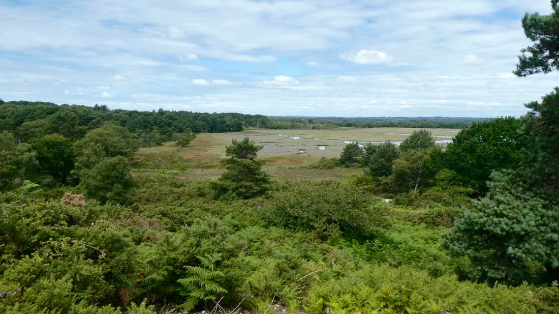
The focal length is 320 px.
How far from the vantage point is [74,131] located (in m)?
46.8

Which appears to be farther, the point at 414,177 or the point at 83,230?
the point at 414,177

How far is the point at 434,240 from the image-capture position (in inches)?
525

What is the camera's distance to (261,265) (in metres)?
7.98

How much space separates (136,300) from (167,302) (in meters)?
0.51

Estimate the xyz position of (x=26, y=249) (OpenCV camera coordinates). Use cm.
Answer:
(-383, 140, 480)

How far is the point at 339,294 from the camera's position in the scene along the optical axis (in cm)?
528

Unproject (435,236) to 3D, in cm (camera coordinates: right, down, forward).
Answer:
(678, 345, 1380)

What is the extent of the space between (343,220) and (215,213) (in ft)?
26.9

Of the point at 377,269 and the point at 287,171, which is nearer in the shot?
the point at 377,269

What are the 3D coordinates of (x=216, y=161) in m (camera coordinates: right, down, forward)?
(-10.46, 0.76, 52.44)

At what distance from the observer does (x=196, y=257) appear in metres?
5.68

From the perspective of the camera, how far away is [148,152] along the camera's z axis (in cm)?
6412

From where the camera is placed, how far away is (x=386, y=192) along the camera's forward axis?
31219 mm

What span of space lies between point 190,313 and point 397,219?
15.7 meters

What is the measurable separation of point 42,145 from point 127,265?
36509 mm

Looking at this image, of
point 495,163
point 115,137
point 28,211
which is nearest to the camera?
point 28,211

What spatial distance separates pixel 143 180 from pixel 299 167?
23.1 meters

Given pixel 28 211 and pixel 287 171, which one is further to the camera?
pixel 287 171

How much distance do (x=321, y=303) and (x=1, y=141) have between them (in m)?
34.8

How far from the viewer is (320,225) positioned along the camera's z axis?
13117 millimetres

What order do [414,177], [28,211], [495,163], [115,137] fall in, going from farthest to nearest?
[115,137] → [414,177] → [495,163] → [28,211]

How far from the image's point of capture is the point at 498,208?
7.50 metres
